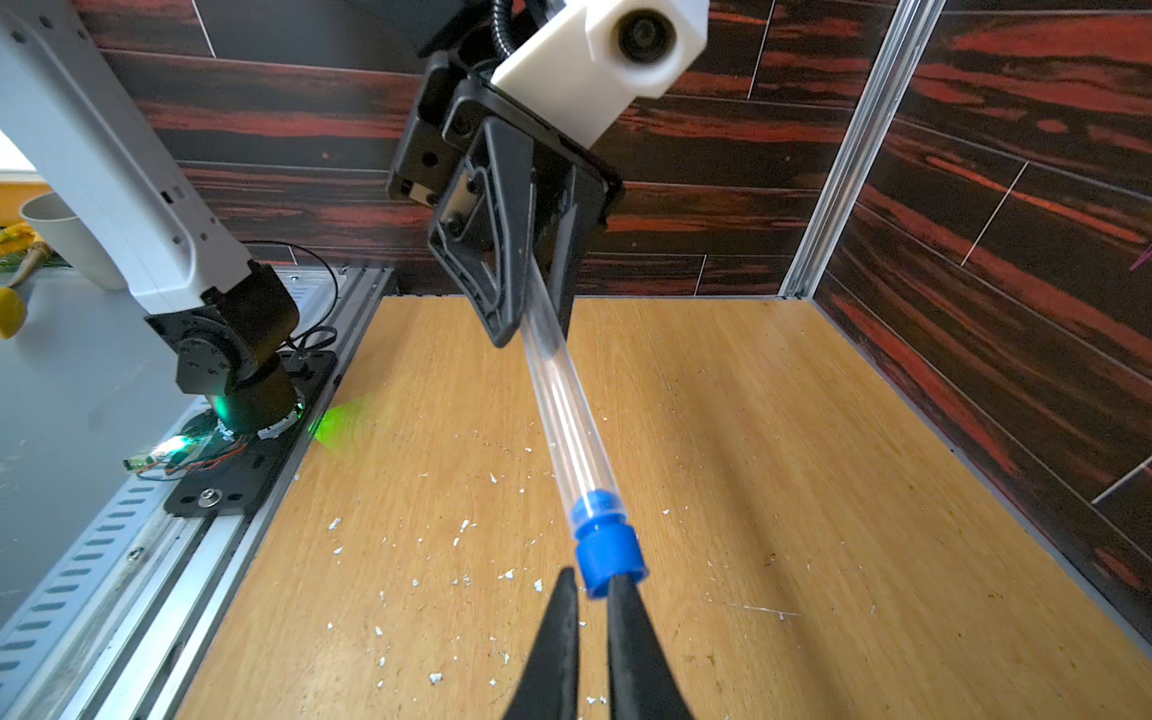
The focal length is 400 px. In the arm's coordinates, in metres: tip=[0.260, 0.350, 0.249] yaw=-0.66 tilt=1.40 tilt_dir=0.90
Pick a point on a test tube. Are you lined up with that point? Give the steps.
Test tube: pixel (609, 556)
Spot straight below the gripper: (585, 586)
Error right in the picture ≈ 0.004 m
Error up in the picture ≈ 0.001 m
Picture right, in the arm's axes = (cos(yaw), sin(yaw)) = (cos(-0.66), sin(-0.66)) = (0.790, -0.613)
Picture up, in the arm's axes = (-sin(yaw), cos(yaw)) = (0.613, 0.790)
Move = error right × picture right + error up × picture up = 0.004 × (0.790, -0.613) + 0.001 × (0.613, 0.790) = (0.004, -0.002) m
Target = tip + move = (0.260, 0.350) + (0.004, -0.002) = (0.264, 0.348) m
Length of the move = √(0.004² + (-0.002)²) = 0.004 m
Lined up (within 0.02 m)? 0.004 < 0.02, so yes
